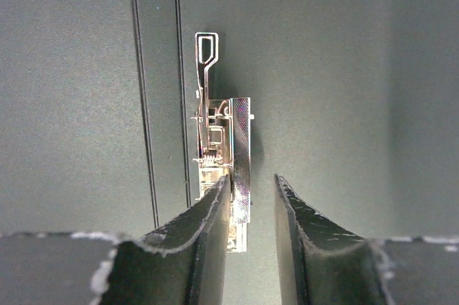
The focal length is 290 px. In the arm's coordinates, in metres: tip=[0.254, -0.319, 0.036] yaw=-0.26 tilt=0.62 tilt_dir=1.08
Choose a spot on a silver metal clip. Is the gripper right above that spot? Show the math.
Silver metal clip: pixel (224, 117)
Spot straight below the gripper: (251, 182)
Gap right in the picture ≈ -0.013 m
Gap up in the picture ≈ 0.033 m
Picture right, in the arm's axes = (cos(yaw), sin(yaw)) = (cos(-0.26), sin(-0.26)) = (0.966, -0.257)
Picture up, in the arm's axes = (-sin(yaw), cos(yaw)) = (0.257, 0.966)
Move = gap right × picture right + gap up × picture up = -0.013 × (0.966, -0.257) + 0.033 × (0.257, 0.966) = (-0.004, 0.035) m
Goal = tip + move = (0.254, -0.319) + (-0.004, 0.035) = (0.250, -0.284) m
Length of the move = √((-0.004)² + 0.035²) = 0.035 m
Lined up (within 0.02 m)? 0.035 ≥ 0.02, so no
